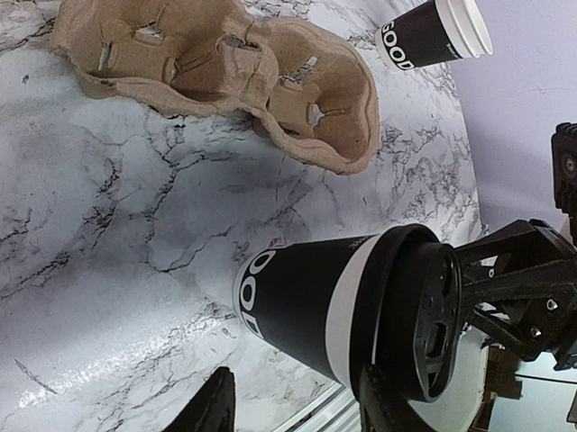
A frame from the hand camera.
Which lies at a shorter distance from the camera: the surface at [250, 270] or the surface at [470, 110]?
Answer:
The surface at [250, 270]
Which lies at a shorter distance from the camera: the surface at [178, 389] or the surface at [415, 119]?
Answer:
The surface at [178, 389]
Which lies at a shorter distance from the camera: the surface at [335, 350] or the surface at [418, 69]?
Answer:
The surface at [335, 350]
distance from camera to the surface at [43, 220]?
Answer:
118 millimetres
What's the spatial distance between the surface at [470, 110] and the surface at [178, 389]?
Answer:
694 millimetres
